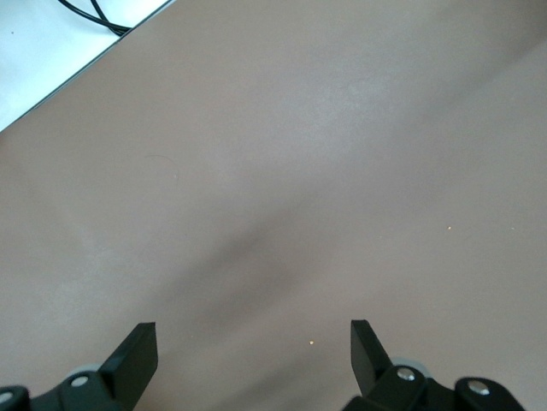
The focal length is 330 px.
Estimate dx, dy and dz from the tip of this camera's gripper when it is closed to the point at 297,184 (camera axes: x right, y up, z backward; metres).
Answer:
(0.039, 0.089, -0.270)

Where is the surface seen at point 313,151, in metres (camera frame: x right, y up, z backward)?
(0.048, 0.071, -0.427)

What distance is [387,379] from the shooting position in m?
0.103

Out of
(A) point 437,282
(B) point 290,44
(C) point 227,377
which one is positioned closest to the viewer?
(B) point 290,44

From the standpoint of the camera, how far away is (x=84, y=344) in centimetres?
48.2

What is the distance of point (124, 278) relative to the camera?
1.525 ft

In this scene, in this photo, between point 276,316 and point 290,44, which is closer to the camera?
point 290,44

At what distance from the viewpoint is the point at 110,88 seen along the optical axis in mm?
431

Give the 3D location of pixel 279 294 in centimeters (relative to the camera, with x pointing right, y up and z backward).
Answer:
(0.6, -12.1, -45.5)

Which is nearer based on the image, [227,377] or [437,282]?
[437,282]

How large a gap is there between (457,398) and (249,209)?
1.182 ft

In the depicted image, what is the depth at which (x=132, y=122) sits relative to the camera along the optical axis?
0.435 meters

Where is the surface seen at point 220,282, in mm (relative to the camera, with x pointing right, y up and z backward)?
(-77, -105, -458)

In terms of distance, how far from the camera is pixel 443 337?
17.74 inches

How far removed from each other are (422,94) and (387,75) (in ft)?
0.163

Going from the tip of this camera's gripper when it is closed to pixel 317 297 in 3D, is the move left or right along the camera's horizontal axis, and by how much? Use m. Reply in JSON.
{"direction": "right", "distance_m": 0.068}

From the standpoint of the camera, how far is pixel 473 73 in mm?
404

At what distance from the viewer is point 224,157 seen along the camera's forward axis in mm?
434

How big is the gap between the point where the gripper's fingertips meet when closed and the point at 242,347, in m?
0.337

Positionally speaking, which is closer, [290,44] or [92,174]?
[290,44]

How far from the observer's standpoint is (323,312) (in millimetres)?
455

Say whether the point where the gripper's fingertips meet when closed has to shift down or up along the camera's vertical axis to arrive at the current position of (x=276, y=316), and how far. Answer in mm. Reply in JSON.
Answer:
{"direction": "down", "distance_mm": 92}

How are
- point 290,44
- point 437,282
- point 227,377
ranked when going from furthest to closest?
point 227,377 → point 437,282 → point 290,44

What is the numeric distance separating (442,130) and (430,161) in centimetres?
4.1

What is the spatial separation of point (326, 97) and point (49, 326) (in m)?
0.509

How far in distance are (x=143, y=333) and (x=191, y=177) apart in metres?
0.323

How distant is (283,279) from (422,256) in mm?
188
